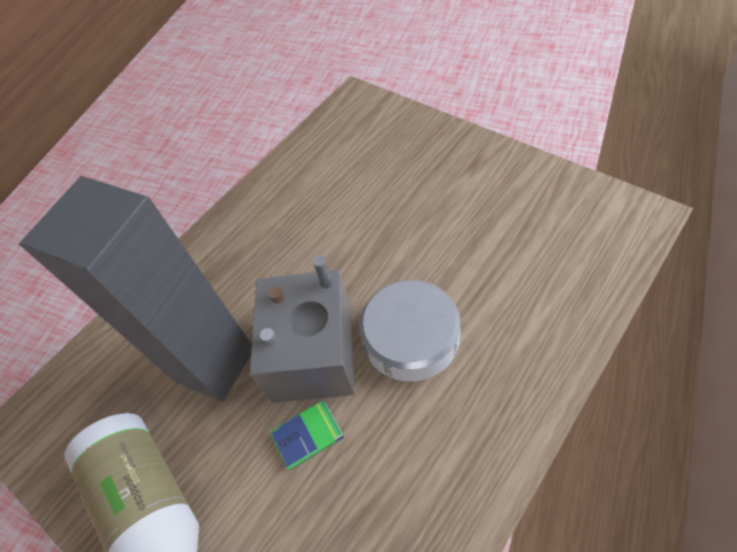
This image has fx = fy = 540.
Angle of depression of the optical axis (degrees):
57
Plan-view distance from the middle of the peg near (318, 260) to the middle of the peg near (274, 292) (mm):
42
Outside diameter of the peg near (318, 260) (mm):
10
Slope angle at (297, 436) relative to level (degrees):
0
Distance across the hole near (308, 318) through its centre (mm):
32
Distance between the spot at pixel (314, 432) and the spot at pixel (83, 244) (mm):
229
